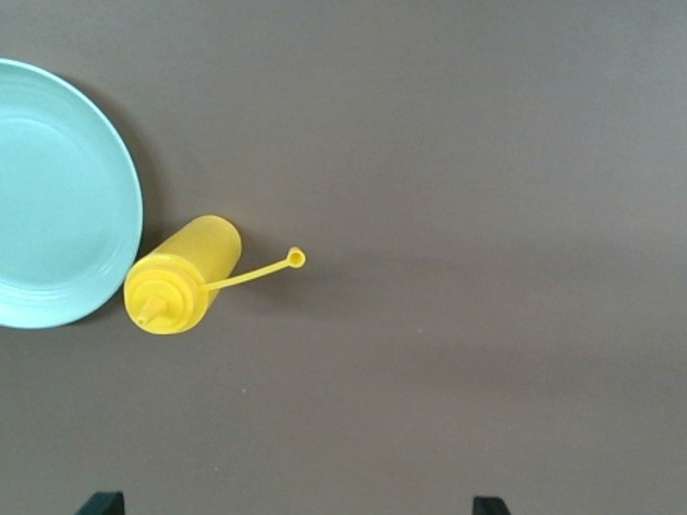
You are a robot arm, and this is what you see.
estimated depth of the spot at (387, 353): 49 centimetres.
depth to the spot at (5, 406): 50 centimetres.
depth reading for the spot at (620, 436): 50 centimetres.
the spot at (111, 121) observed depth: 45 centimetres.
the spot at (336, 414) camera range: 50 centimetres.
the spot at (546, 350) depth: 48 centimetres.
